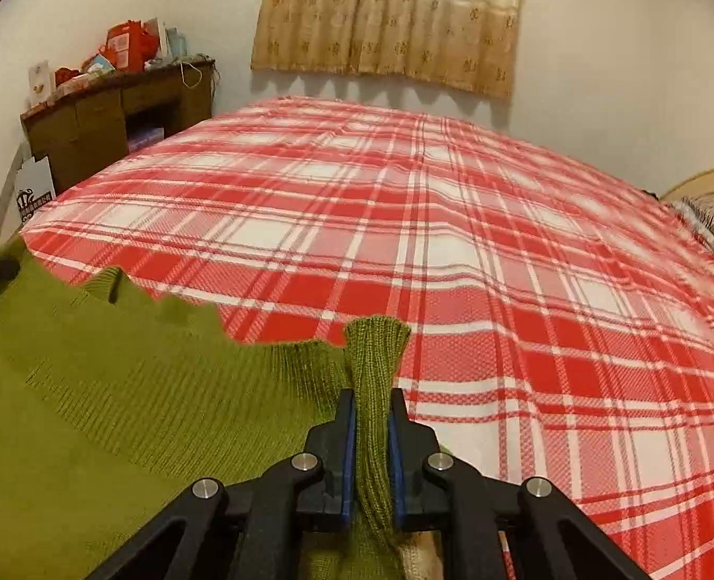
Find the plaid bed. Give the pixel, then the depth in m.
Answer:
[522, 268], 0.264 m

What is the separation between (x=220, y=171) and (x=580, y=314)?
43.3cm

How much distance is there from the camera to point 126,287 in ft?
0.628

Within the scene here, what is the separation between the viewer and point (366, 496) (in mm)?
95

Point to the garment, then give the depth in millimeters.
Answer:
(101, 400), 116 millimeters

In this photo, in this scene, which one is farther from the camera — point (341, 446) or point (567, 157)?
point (567, 157)

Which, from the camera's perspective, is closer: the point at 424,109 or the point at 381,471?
the point at 381,471

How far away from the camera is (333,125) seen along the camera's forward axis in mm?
632

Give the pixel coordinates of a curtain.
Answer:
(390, 16)

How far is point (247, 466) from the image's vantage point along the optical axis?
0.112 metres

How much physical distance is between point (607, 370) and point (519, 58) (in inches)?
73.35

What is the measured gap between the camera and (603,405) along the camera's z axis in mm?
156

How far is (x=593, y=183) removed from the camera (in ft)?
2.156

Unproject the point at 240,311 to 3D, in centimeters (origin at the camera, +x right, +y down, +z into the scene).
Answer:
(-7.3, 1.3, 19.4)

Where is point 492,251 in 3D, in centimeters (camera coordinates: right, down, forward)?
(12.3, -3.7, 27.7)

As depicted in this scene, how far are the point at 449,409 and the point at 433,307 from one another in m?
0.076

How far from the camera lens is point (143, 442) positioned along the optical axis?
4.33 inches

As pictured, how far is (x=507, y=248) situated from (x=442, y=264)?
0.089 metres

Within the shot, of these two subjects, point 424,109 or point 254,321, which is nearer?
point 254,321

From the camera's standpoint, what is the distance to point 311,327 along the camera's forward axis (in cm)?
19.1
